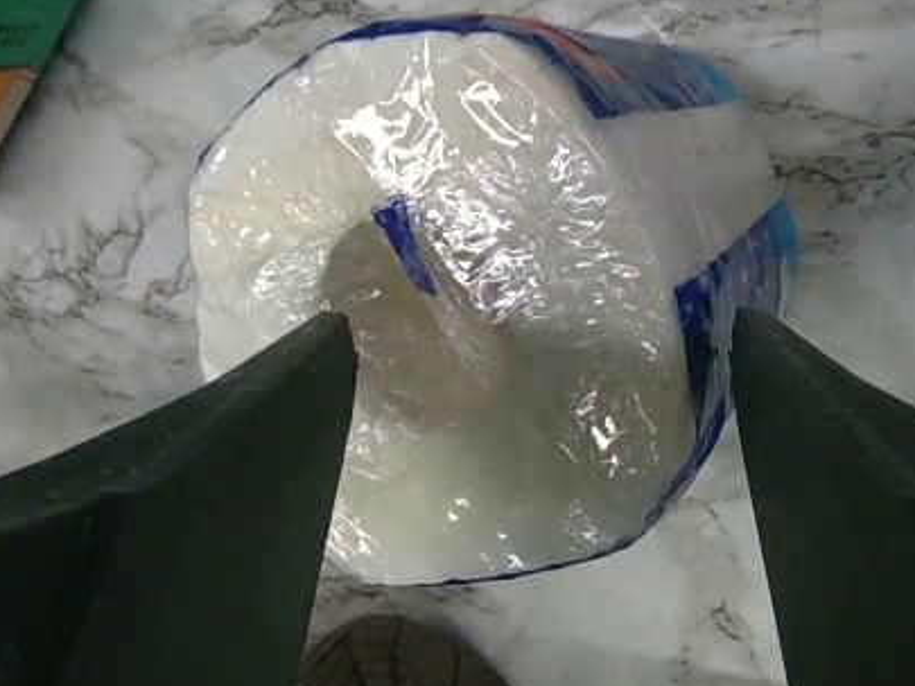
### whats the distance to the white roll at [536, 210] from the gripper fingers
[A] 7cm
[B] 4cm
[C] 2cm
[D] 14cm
[C]

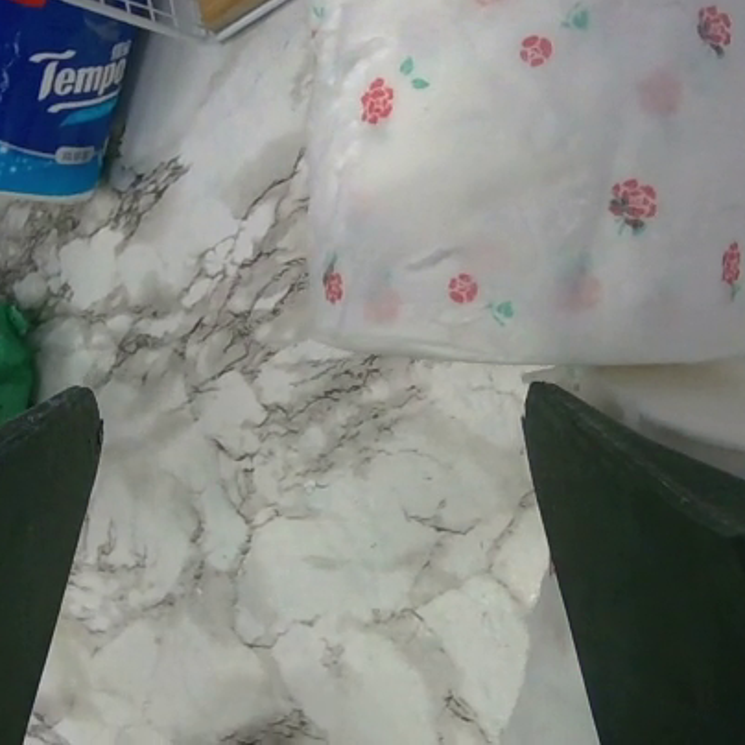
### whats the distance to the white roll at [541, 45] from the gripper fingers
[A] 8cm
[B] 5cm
[A]

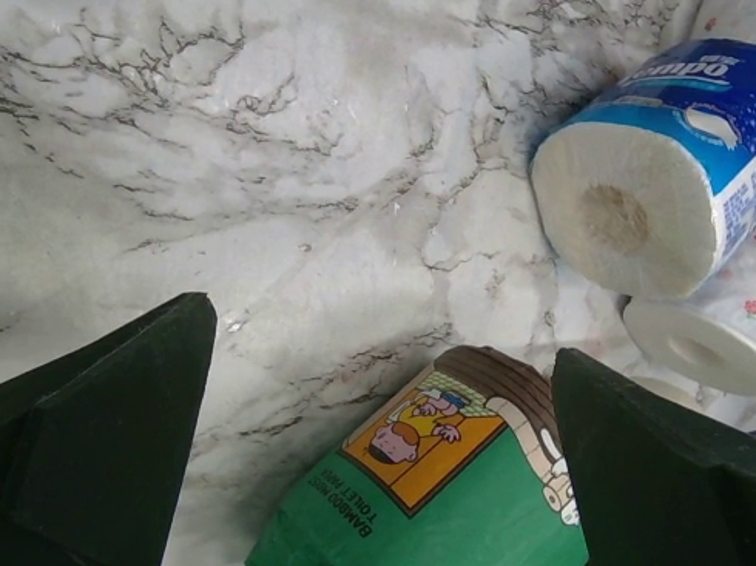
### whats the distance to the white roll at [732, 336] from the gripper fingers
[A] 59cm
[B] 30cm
[B]

